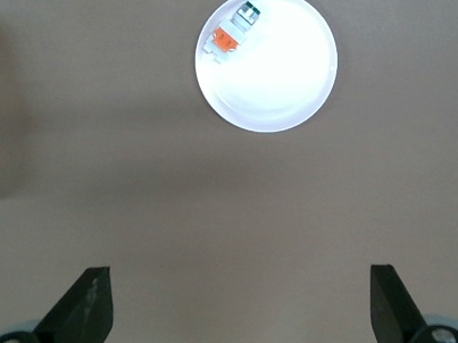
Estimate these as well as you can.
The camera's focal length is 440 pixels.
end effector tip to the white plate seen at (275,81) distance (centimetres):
44.1
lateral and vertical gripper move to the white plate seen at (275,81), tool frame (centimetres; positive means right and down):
2.3, -5.4
